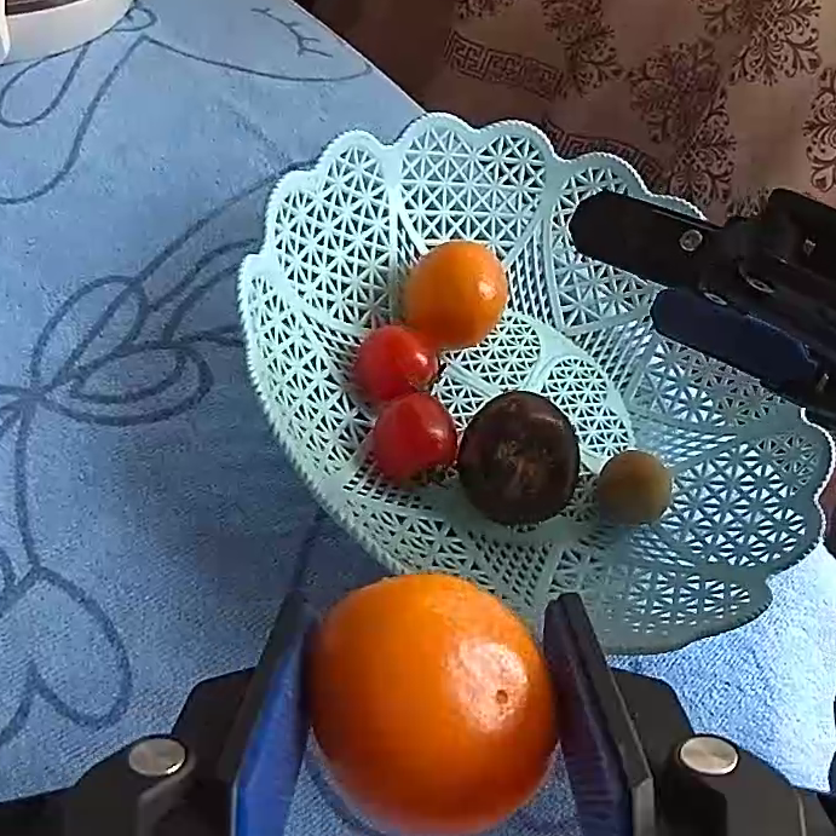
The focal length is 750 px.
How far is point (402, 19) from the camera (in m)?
1.018
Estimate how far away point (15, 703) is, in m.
0.171
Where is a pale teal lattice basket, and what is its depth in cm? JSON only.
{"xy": [731, 474], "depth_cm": 26.7}
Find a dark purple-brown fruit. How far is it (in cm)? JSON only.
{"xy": [519, 456], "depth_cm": 23.7}
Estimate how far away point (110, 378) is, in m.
0.233
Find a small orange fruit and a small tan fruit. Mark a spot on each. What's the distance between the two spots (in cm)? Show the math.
Small orange fruit: at (455, 289), depth: about 25.8 cm
Small tan fruit: at (634, 483), depth: about 24.9 cm
Offset in the image plane: about 9.1 cm
Depth offset = 25.8 - 24.9 = 0.9 cm
Distance = sqrt(offset in the image plane^2 + depth offset^2) = sqrt(9.1^2 + 0.9^2) = 9.1 cm
